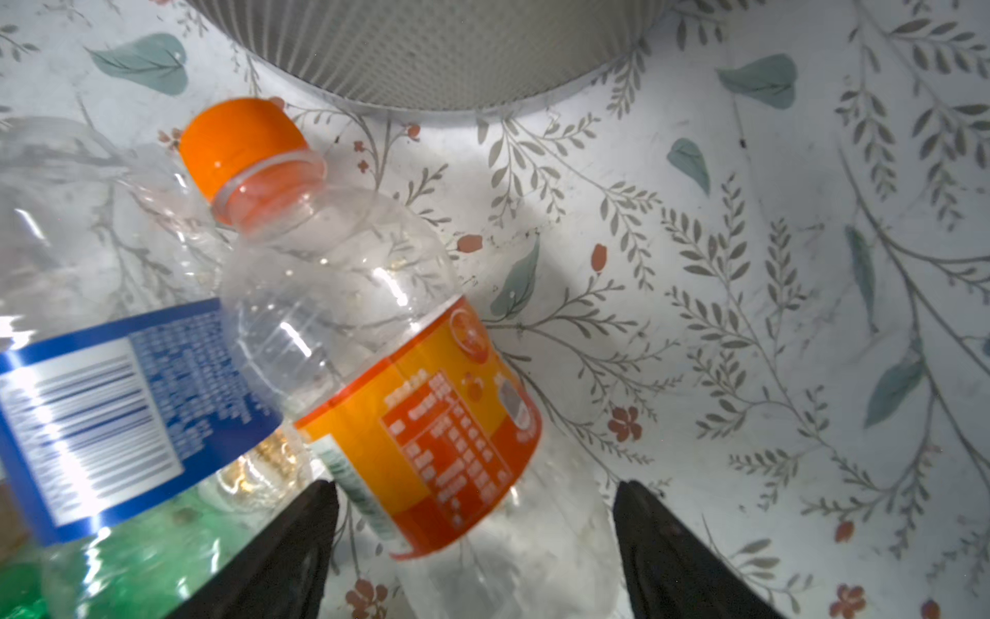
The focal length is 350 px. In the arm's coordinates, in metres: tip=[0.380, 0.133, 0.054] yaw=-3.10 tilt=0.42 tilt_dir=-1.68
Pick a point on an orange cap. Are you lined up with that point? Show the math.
Orange cap: at (242, 132)
Going straight down, the gripper lands at: (482, 501)
Offset right in the picture ≈ -0.065 m
Offset up in the picture ≈ 0.093 m
Picture right, in the arm's axes = (cos(yaw), sin(yaw)) = (cos(-3.10), sin(-3.10)) = (-0.999, -0.042)
Picture up, in the arm's axes = (-sin(yaw), cos(yaw)) = (0.042, -0.999)
Move = offset right · picture right + offset up · picture up = -0.065 · (-0.999, -0.042) + 0.093 · (0.042, -0.999) = (0.069, -0.090) m
New position = tip + move = (0.380, 0.133) + (0.069, -0.090) = (0.449, 0.043) m
Distance to move = √(0.069² + (-0.090)²) = 0.113 m
Lined up (within 0.02 m)? 0.113 ≥ 0.02, so no
